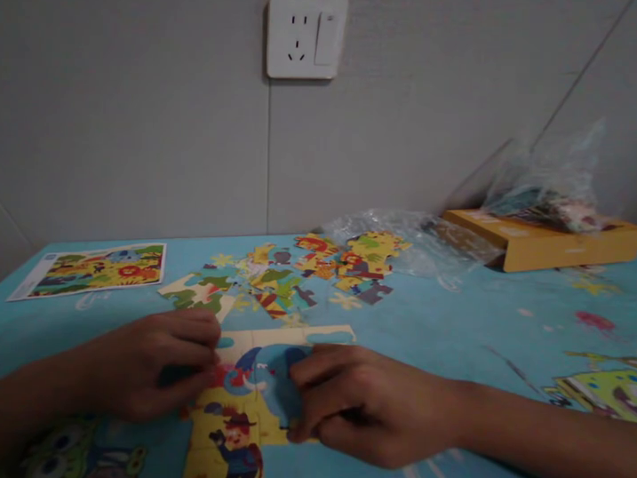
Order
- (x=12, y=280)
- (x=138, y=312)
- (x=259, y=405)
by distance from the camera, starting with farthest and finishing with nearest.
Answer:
(x=12, y=280)
(x=138, y=312)
(x=259, y=405)

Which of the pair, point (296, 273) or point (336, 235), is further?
point (336, 235)

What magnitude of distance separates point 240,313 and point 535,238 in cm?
41.6

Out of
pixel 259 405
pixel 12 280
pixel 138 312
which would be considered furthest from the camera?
pixel 12 280

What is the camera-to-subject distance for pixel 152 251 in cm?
38.8

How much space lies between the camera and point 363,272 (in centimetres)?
38.9

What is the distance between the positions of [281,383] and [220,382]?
53 millimetres

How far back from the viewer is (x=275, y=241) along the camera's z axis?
46.0 cm

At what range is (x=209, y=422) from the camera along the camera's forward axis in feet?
0.622

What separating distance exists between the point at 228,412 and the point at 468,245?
1.350 ft

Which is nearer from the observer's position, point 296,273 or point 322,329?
point 322,329

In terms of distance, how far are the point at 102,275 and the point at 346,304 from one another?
1.059 feet

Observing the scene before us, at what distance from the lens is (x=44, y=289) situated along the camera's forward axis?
28.6 centimetres

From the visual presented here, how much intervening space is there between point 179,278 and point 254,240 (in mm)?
158

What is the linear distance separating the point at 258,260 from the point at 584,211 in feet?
1.516

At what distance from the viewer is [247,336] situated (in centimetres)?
26.9

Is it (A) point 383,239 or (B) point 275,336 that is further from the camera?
(A) point 383,239

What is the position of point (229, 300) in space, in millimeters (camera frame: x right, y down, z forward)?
(-107, 98, 315)

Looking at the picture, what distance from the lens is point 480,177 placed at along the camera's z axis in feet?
1.684

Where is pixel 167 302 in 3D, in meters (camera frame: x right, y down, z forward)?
(-0.177, 0.099, 0.293)

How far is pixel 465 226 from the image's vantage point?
0.468m

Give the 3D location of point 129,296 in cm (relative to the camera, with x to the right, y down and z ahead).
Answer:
(-22.8, 9.4, 29.4)

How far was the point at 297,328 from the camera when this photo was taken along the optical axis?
0.291 meters
